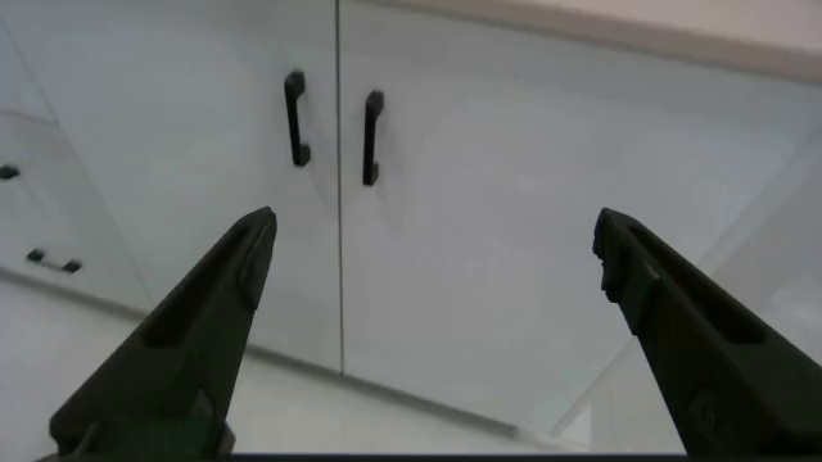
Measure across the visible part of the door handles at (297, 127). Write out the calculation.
Real size ≈ 9.8 cm
Endpoints: (293, 71), (301, 165)
Size in the image = √((301 − 293)² + (165 − 71)²) = 94 px
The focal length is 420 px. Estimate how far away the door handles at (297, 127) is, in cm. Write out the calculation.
Depth = focal length × real size ÷ size in the image = 420 × 9.8 ÷ 94 = 43.8 cm
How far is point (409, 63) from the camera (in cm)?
35.9
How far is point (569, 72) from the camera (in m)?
0.324
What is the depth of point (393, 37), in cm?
34.8
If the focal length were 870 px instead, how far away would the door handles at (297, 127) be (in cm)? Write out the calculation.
Depth = focal length × real size ÷ size in the image = 870 × 9.8 ÷ 94 = 90.7 cm
